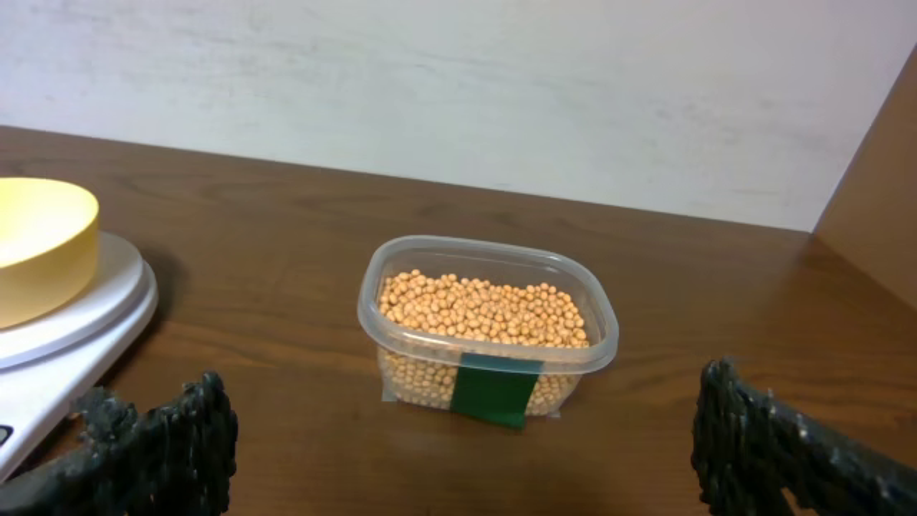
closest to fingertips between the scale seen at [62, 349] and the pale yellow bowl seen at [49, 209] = scale
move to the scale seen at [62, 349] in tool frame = left by 22.5 cm; down by 8.7 cm; forward by 14.4 cm
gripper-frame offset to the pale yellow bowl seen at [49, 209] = left by 26.9 cm; down by 2.8 cm; forward by 21.6 cm
